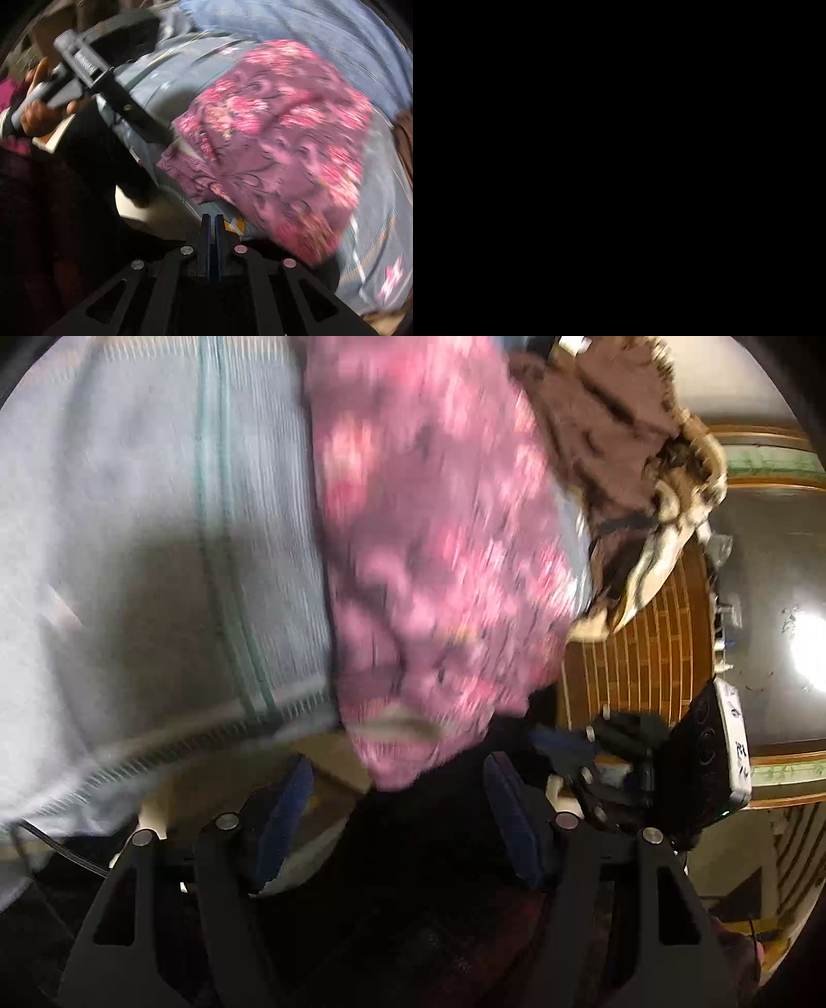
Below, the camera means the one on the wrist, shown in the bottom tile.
please estimate depth for the wooden stool @ [636, 656]
No need to be exact.
Answer:
1088 mm
How distant is the wooden stool @ [636, 656] from pixel [296, 552]? No need to be exact.
Answer:
1421 mm
Is pixel [252, 886] nearer to the point the photo was taken from than pixel [233, 620]?
Answer:
yes
Camera-to-pixel [518, 830] range? No need to be exact.
Answer:
82 mm
Is pixel [149, 724] in excess of 50 mm from the lens?
Answer:
yes
Tell me the distance from the viewpoint to pixel [461, 518]. No need to be exact.
Answer:
117 mm
What's the straight distance from pixel [149, 724] over to pixel [518, 830]? No need to be exact.
Answer:
132 mm
